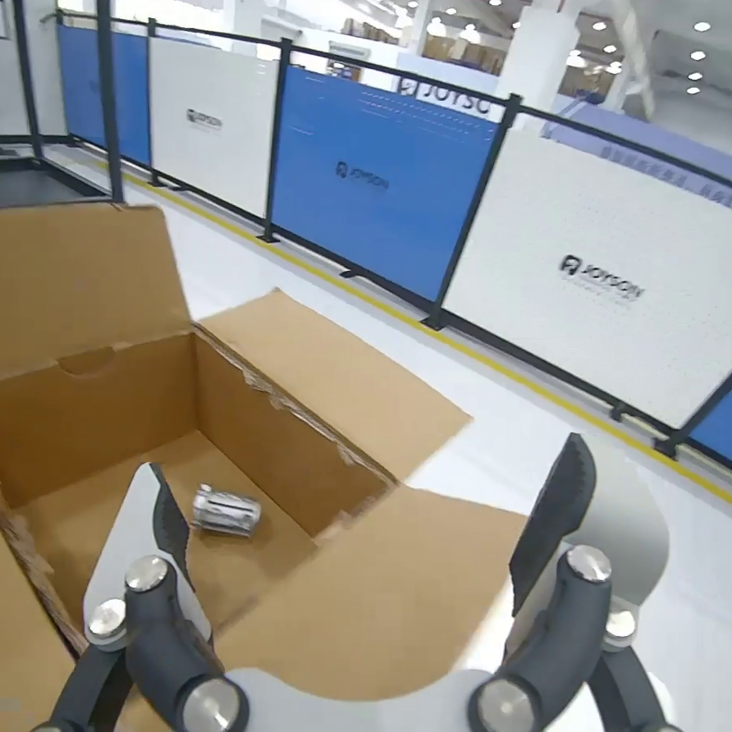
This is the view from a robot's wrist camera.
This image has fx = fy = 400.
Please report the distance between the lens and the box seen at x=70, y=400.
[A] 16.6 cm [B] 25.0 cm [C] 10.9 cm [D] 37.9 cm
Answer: D
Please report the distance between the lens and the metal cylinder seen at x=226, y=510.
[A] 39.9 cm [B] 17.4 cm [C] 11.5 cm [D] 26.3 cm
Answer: A
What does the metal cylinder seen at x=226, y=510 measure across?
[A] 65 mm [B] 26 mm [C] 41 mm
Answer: C
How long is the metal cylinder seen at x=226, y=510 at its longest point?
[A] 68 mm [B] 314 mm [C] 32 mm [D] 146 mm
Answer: A
